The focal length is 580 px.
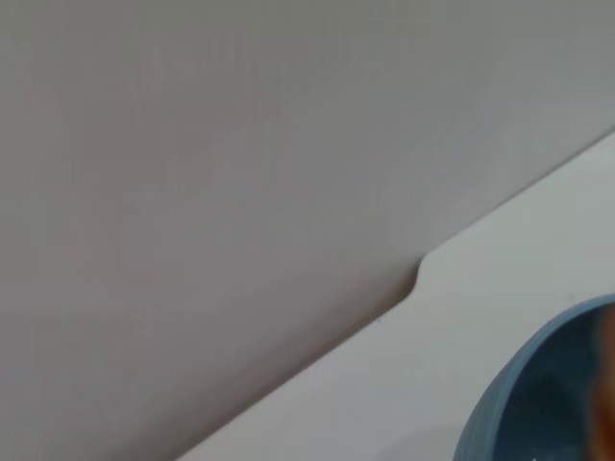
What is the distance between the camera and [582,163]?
1.851 feet

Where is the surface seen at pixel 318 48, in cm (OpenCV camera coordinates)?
(0.9, -9.3, 29.5)

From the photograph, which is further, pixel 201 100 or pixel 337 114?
pixel 337 114

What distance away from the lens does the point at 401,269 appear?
0.450 meters

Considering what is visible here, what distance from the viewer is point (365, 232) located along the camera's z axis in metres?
0.398

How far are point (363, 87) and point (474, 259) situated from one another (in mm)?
192

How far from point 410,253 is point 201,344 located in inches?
7.34

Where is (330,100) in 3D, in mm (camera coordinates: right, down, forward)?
(16, -72, 317)

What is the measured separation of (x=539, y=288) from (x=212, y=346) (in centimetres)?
24.2

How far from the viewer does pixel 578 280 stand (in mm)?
435

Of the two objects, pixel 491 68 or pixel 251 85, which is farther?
pixel 491 68

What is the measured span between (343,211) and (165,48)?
16.6cm

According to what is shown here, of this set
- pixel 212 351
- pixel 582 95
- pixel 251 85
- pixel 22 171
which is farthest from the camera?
pixel 582 95

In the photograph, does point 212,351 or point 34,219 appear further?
point 212,351

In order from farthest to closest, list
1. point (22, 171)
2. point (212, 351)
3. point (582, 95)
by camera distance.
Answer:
point (582, 95), point (212, 351), point (22, 171)

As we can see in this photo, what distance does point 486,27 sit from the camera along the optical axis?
379 mm

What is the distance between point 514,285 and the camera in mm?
433

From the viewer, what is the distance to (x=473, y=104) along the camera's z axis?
412 mm

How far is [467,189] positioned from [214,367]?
24.2 cm

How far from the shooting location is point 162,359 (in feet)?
1.063

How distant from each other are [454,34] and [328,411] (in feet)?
0.793

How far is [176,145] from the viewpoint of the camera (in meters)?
0.266

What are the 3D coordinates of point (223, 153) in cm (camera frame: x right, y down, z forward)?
(-3.8, -3.9, 28.6)
